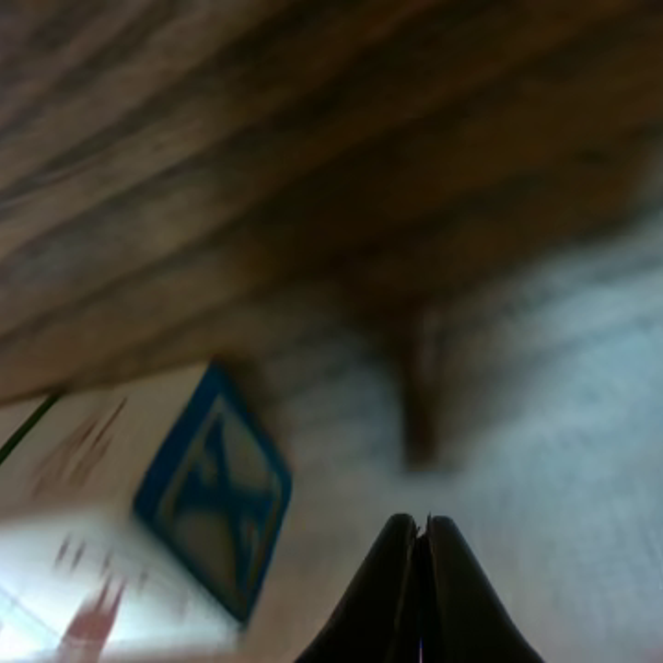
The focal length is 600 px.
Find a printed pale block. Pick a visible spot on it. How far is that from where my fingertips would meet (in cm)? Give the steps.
Where the fingertips would meet: pixel (417, 548), depth ~ 9.5 cm
Printed pale block: pixel (115, 531), depth ~ 7.4 cm
Ahead = object depth - fingertip depth = 7.4 - 9.5 = -2.1 cm
Right of the fingertips ~ -3.8 cm
Down from the fingertips ~ -1.0 cm
Distance = sqrt(ahead**2 + right**2 + down**2) = sqrt((-2.1)**2 + (-3.8)**2 + (-1.0)**2) = 4.5 cm
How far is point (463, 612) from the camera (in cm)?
6.3
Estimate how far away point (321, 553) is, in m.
0.119
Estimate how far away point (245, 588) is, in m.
0.088
